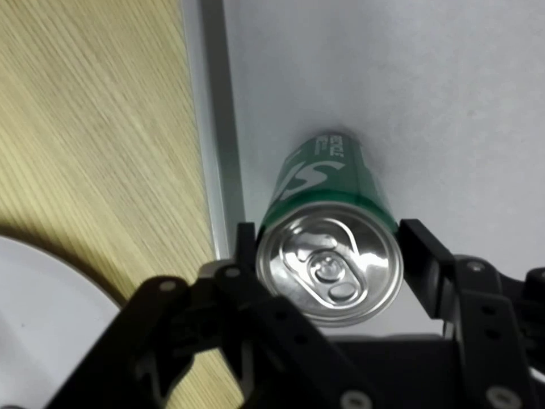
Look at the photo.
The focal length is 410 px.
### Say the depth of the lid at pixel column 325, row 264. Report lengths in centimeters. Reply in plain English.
The depth is 15.4 centimeters.

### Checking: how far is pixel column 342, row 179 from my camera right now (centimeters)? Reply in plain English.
Pixel column 342, row 179 sits about 16.6 centimeters away.

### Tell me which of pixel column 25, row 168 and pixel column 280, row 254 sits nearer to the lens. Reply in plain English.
Looks like pixel column 280, row 254.

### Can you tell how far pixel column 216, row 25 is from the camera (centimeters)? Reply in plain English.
Maybe 22.7 centimeters.

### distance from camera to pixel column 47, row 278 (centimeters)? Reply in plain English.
Maybe 31.0 centimeters.

